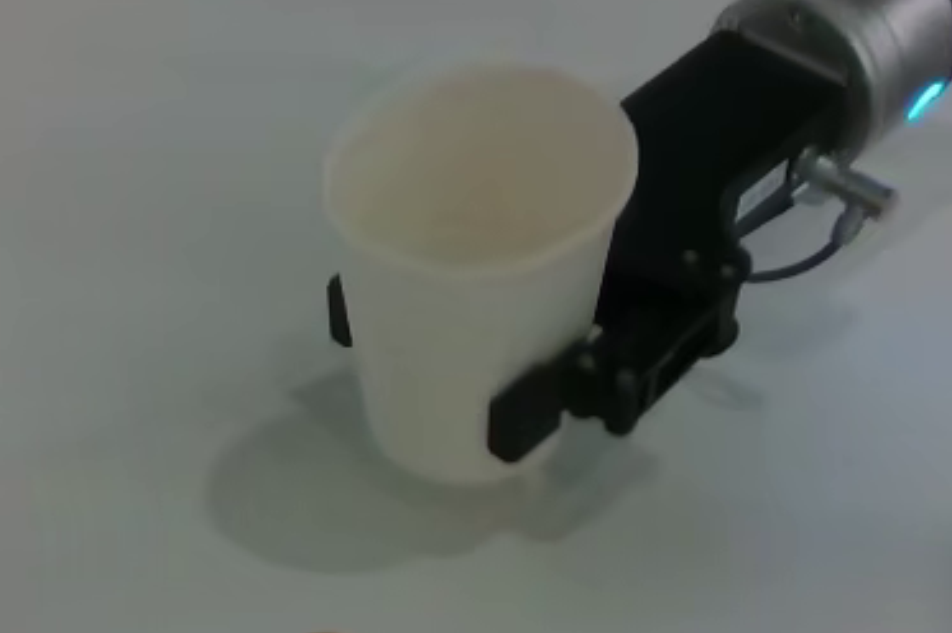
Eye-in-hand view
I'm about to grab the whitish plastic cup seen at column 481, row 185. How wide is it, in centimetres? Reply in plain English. A grasp on the whitish plastic cup seen at column 481, row 185 requires a jaw opening of about 6.3 cm.
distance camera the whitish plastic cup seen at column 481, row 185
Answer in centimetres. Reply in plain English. The distance between the lens and the whitish plastic cup seen at column 481, row 185 is 37.0 cm.
